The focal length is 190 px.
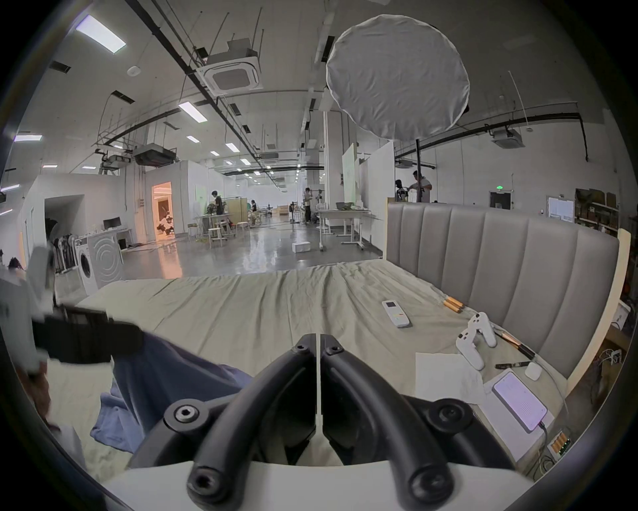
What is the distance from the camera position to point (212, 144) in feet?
19.754

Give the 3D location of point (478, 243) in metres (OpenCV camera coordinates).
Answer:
(0.522, -0.042, 0.475)

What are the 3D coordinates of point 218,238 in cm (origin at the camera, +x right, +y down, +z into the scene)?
(-267.7, -45.6, 452.7)

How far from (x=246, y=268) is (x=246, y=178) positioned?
18.067ft

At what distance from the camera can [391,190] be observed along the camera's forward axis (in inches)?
98.90

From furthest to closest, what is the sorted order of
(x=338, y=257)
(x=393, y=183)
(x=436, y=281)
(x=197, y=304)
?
(x=338, y=257), (x=393, y=183), (x=436, y=281), (x=197, y=304)

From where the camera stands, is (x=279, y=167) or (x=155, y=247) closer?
(x=155, y=247)

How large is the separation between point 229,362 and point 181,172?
25.426ft

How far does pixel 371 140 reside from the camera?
6.206 m

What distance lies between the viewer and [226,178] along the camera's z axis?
6.587 m

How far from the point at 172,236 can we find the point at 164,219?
79.0 centimetres

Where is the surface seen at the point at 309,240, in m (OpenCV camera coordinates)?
(-0.234, -0.372, 4.493)

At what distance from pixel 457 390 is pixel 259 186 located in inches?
303.30

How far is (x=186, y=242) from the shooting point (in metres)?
5.047

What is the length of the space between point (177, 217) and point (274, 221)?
383.7cm

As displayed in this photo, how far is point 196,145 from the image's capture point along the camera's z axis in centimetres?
582.2

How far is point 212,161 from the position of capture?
261.58 inches

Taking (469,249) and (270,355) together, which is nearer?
(270,355)

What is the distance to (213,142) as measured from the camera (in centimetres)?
596.5

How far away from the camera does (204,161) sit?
647.3cm

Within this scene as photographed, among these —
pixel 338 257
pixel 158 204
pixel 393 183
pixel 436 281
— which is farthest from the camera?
pixel 158 204

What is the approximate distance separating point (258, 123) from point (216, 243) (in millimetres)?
5183

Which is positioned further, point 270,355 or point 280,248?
point 280,248
